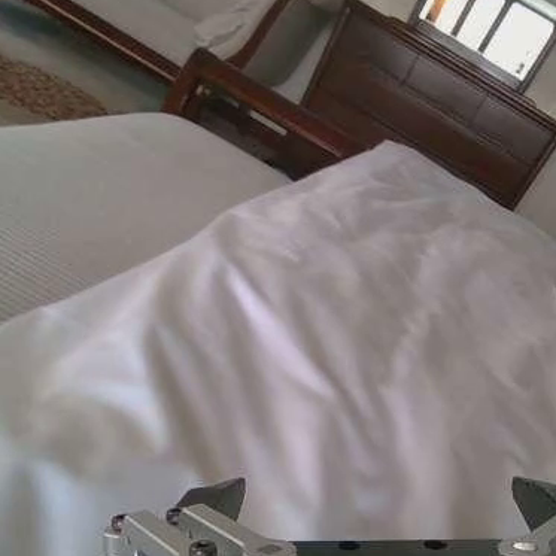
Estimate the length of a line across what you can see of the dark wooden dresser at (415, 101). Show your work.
Physical size ≈ 112.4 cm
Edge pixels: (325, 52), (539, 168)
Size in the image = sqrt((539 - 325)^2 + (168 - 52)^2) = 243 px
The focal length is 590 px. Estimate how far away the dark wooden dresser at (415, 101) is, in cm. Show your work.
Depth = focal length * physical size / size in the image = 590 * 112.4 / 243 = 272.9 cm
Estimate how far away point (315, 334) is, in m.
0.427
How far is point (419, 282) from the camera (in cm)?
68.1
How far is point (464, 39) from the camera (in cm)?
296.6
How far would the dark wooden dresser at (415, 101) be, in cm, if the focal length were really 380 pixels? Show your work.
Depth = focal length * physical size / size in the image = 380 * 112.4 / 243 = 175.8 cm
